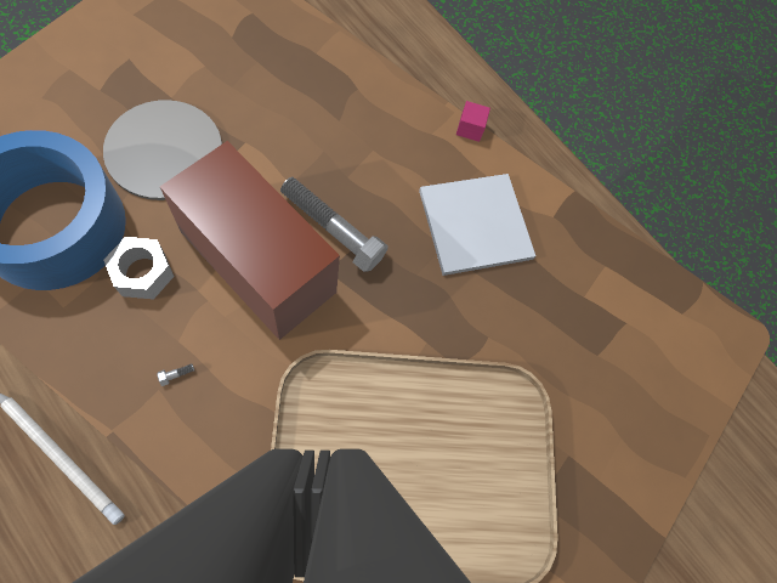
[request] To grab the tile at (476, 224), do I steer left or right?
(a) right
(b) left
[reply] a
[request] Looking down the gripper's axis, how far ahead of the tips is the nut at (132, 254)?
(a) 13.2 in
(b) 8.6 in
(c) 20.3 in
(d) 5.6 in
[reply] a
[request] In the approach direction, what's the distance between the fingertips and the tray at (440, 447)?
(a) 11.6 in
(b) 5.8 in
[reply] a
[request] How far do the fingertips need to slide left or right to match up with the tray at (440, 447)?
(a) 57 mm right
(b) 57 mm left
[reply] a
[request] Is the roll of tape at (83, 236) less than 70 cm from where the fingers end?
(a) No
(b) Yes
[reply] b
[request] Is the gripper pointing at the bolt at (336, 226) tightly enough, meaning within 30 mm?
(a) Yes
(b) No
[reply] b
